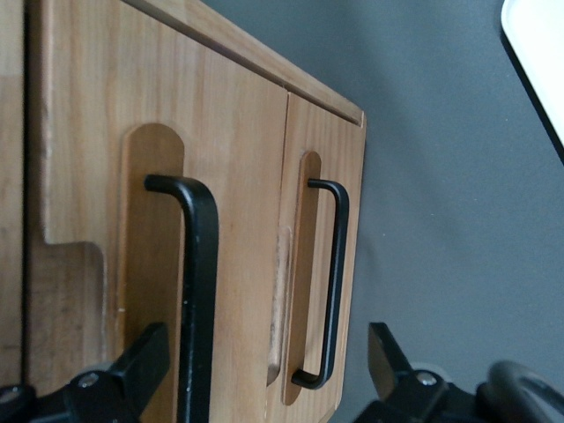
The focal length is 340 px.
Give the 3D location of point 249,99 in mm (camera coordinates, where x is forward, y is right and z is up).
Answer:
(195, -21, 65)

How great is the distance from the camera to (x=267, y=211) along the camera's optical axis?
22.2 cm

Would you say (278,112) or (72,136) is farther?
(278,112)

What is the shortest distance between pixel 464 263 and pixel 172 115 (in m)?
0.301

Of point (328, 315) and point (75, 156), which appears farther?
point (328, 315)

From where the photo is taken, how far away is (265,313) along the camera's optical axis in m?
0.234

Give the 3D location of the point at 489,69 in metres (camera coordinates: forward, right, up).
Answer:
(0.308, 0.186, 0.131)

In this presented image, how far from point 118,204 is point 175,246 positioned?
3.4cm

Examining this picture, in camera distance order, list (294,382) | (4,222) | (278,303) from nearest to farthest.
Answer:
(4,222), (278,303), (294,382)

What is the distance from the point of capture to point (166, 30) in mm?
144

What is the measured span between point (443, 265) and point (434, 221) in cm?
4.5

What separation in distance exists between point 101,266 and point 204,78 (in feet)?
0.320

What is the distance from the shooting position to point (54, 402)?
0.096 meters

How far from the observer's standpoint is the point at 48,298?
4.53 inches

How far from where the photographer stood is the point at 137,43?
132mm

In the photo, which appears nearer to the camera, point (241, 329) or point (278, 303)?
point (241, 329)

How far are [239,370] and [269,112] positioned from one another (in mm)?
164

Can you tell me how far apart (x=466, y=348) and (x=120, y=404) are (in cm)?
34.4

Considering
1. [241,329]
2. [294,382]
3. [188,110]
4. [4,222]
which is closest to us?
[4,222]

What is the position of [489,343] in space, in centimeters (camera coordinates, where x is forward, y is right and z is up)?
(32.0, 19.4, -12.5)

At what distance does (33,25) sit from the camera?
0.343 feet

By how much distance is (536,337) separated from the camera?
0.301 meters

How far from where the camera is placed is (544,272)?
0.295m
